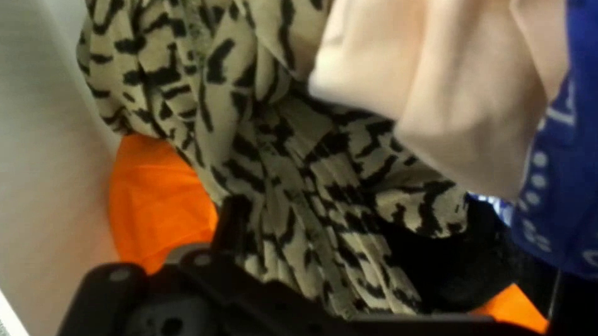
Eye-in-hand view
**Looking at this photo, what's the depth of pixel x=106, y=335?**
~3.5 in.

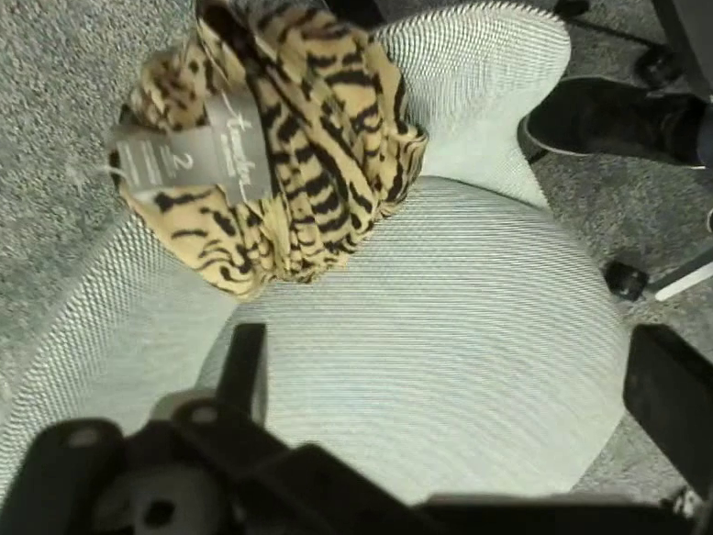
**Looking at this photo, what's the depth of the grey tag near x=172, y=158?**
~9.5 in.

